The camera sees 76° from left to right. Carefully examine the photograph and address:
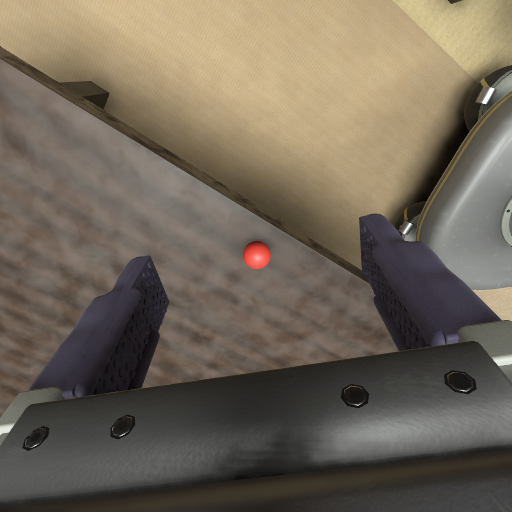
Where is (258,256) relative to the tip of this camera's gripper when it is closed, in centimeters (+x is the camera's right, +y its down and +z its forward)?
(0.3, -0.2, 33.6)

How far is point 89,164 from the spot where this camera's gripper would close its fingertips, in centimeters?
40.1

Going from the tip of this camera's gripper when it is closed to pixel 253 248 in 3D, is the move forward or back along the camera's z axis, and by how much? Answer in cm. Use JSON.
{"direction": "forward", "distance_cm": 33.9}

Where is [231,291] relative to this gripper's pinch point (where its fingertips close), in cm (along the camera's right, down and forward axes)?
(-4.3, 5.8, 41.0)

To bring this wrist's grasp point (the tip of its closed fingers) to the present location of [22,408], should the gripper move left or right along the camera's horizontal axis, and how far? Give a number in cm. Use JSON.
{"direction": "left", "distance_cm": 5.9}

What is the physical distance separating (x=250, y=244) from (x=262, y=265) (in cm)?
3.7

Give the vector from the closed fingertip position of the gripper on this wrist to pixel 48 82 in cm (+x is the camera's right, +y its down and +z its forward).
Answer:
(-26.8, -22.6, 26.7)

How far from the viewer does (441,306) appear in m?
0.09

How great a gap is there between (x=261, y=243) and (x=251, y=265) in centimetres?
3.7

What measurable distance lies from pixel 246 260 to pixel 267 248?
0.04 metres

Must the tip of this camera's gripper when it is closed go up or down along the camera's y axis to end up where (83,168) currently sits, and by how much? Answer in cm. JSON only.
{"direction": "up", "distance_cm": 12.5}

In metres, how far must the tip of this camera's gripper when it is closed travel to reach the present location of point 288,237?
0.37

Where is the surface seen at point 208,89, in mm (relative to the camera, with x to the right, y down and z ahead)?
(-118, -414, 813)

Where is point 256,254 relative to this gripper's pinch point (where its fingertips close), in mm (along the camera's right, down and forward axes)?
(0, -5, 336)

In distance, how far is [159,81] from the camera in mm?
802

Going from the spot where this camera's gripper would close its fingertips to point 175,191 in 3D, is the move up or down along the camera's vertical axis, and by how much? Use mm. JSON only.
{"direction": "up", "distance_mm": 97}

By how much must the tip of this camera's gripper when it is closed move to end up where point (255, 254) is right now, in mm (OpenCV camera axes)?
(-1, -5, 336)

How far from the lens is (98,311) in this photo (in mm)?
116

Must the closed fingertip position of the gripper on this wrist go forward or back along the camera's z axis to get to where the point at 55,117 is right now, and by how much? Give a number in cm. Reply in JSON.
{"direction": "forward", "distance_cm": 27.1}

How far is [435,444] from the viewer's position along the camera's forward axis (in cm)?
4.8
